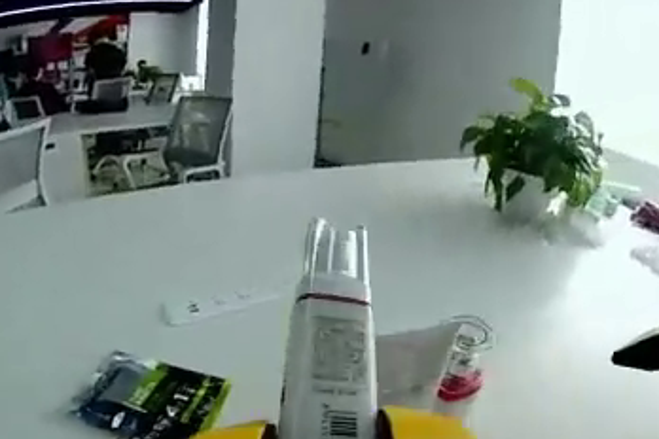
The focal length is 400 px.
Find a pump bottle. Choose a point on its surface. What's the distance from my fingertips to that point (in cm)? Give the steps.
Where the fingertips would meet: at (310, 384), depth ≈ 12.4 cm
Pump bottle: at (328, 392), depth ≈ 10.7 cm
Forward = object depth − fingertip depth = 10.7 − 12.4 = -1.7 cm
Right of the fingertips ≈ 0.6 cm
Down from the fingertips ≈ -0.4 cm
Total distance = √(forward² + right² + down²) = √((-1.7)² + 0.6² + (-0.4)²) = 1.8 cm
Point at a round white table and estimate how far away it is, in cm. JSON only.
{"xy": [46, 345], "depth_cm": 42.2}
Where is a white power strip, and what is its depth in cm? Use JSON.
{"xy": [226, 303], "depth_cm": 55.3}
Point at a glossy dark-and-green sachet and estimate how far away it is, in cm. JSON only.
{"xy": [144, 396], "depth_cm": 37.3}
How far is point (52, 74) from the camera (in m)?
3.500
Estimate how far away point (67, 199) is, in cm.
199.5
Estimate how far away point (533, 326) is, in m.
0.527
